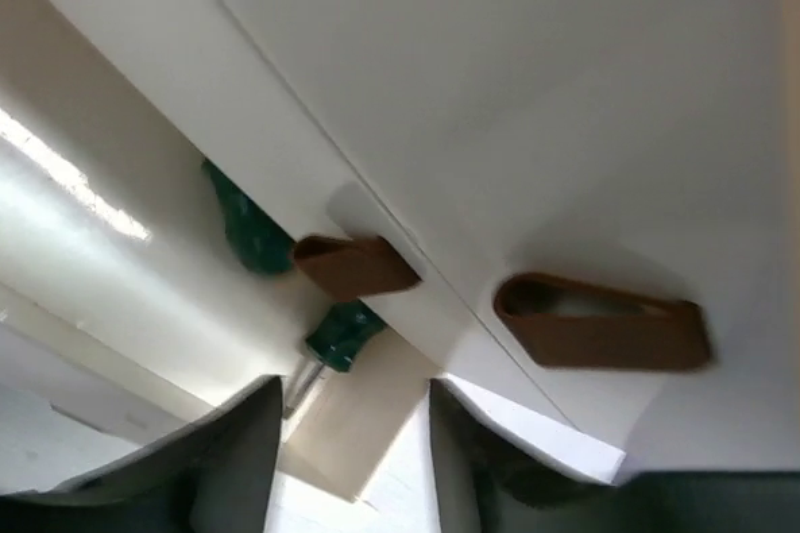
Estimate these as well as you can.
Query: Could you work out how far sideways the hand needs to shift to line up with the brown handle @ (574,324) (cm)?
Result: right: 4.2 cm
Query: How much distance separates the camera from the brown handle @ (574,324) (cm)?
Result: 9.6 cm
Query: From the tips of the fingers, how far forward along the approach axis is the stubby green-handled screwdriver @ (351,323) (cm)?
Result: 9.7 cm
